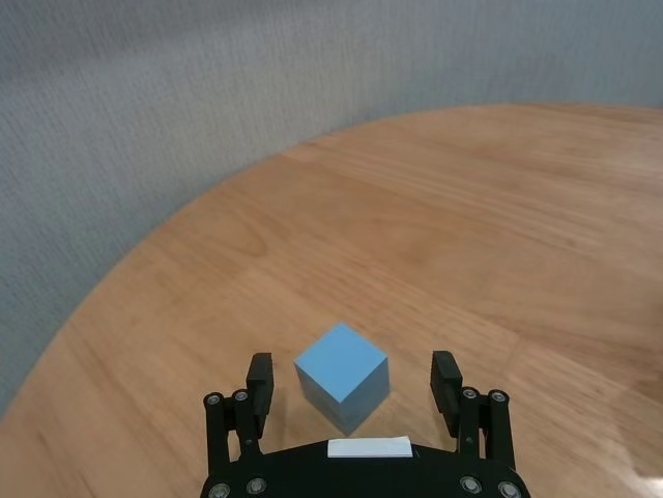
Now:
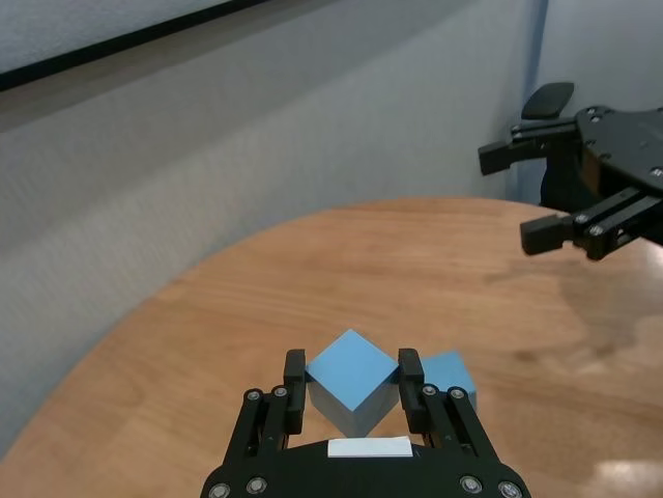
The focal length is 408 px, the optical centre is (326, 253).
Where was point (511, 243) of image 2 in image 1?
out of view
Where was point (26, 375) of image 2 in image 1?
[137, 198]
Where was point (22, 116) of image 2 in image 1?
out of view
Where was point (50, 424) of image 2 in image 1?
[157, 252]
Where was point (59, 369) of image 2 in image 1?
[169, 204]
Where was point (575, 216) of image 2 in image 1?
out of view
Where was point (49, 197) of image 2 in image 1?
out of view
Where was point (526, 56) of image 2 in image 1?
out of view
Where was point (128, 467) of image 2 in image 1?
[246, 317]
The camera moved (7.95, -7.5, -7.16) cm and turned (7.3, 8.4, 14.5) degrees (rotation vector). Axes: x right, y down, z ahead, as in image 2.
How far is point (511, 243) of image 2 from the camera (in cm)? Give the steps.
Same point in image 1: out of view, so can't triangulate
Estimated depth ~ 39.5 cm
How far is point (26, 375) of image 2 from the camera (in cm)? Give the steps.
Same point in image 1: (137, 198)
Lens distortion: small
With the camera's turn undone = (137, 198) rotated by (-7.3, -8.4, -14.5) degrees = (57, 308)
Parallax in y = 308 - 375 = -67 px
Pixels from centre = 308 - 253 = 55 px
Depth = (focal length * move down - pixels from centre * move ahead) / parallax = (408 * (-7.5) - 55 * (-7.16)) / (-67) = (-3060 - (-393.8)) / (-67) = -2666.2 / (-67) = 39.8 cm
